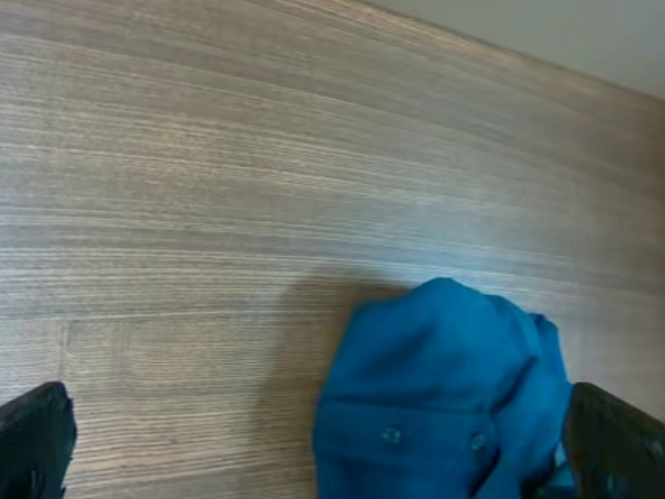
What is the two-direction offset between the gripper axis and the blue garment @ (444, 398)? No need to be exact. 0.08 meters right, 0.19 meters down.
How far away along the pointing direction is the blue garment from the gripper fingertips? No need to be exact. Approximately 0.19 meters.
